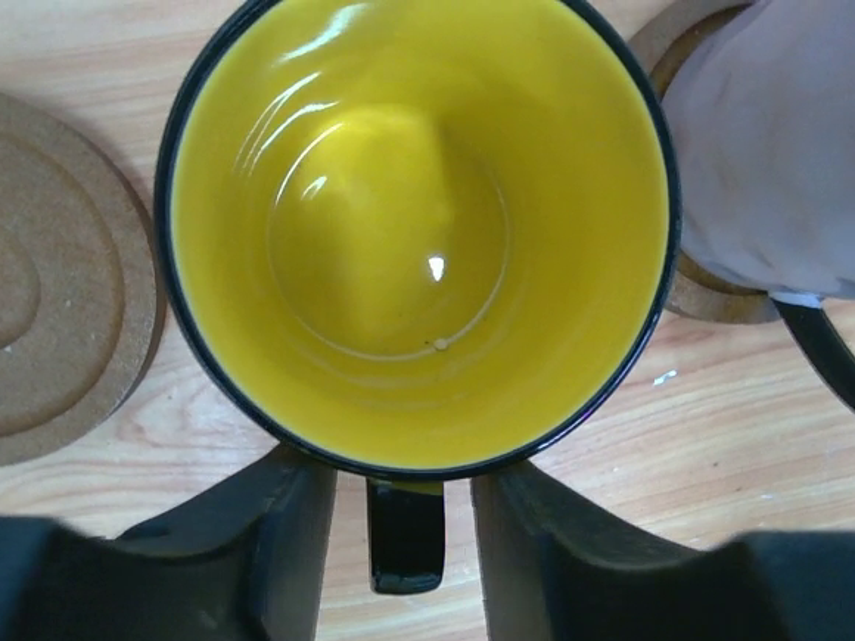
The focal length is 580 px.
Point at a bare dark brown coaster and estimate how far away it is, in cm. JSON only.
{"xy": [12, 282], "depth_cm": 16.9}
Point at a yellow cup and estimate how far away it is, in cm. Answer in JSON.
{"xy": [417, 221], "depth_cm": 15.1}
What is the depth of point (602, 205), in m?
0.109
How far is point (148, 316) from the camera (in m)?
0.172
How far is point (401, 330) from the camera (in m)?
0.153
